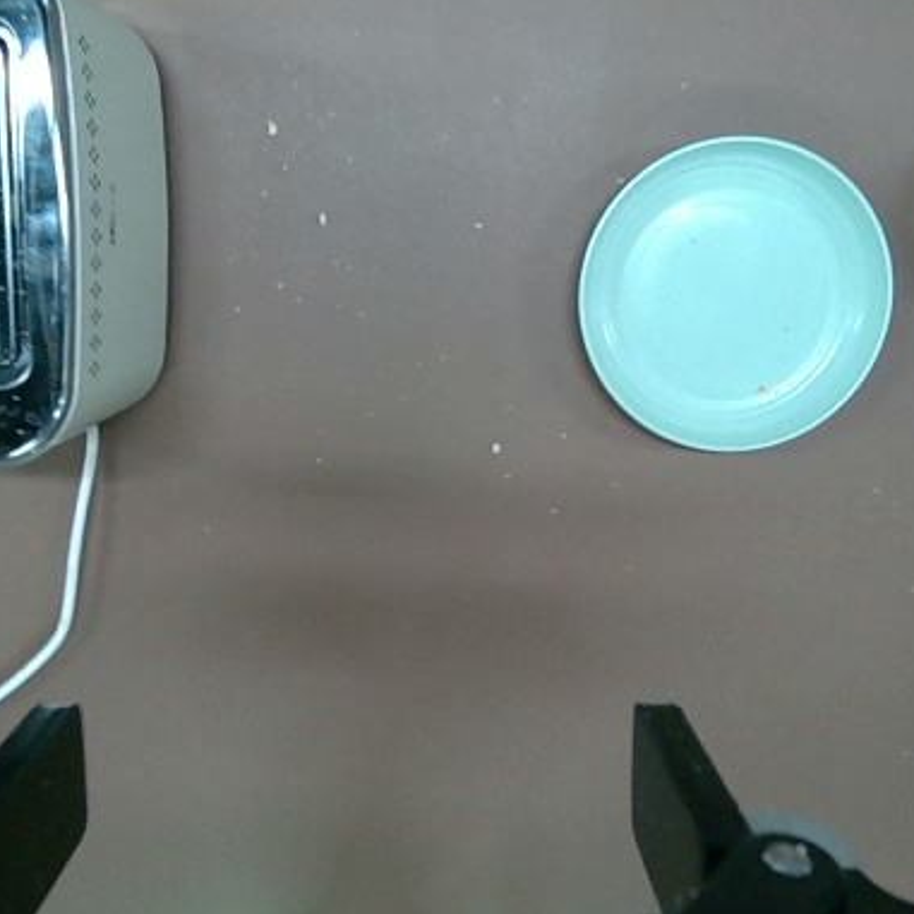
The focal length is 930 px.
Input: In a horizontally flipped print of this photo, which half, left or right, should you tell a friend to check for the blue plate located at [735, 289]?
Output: left
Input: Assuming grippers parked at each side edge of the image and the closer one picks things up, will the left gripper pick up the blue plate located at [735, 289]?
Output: no
